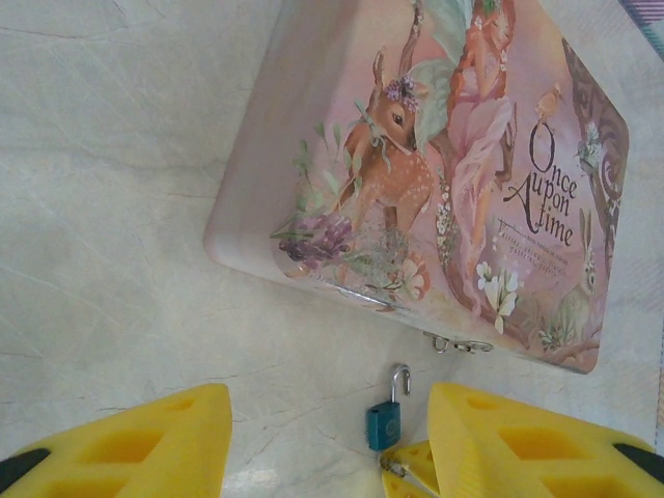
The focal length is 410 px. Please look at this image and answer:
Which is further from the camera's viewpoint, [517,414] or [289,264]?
[289,264]

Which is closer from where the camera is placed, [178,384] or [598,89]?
[178,384]

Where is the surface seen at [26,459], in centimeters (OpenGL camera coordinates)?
(-4.5, -3.2, -6.1)

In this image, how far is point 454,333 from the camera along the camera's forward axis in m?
0.177

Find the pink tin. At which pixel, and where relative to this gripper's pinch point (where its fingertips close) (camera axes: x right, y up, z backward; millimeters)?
(446, 177), offset (49, 65, -74)

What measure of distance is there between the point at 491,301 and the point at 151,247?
0.156 metres

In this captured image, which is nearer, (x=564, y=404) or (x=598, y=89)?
(x=598, y=89)

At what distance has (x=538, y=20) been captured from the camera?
0.683 feet

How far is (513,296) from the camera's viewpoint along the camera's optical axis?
19.9 cm

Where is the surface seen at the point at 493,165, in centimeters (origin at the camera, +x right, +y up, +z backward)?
(7.7, 3.9, -18.6)

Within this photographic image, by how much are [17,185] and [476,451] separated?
0.579 feet

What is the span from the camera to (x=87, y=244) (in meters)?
0.167

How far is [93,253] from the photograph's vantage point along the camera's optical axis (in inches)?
6.63

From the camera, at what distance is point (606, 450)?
0.061m

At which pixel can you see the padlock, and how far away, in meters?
(383, 422), 0.254 meters

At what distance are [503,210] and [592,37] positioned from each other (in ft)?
1.294

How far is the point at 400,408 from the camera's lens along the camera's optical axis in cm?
27.3

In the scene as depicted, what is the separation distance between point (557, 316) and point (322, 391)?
140 millimetres

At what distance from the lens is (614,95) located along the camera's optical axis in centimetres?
48.2
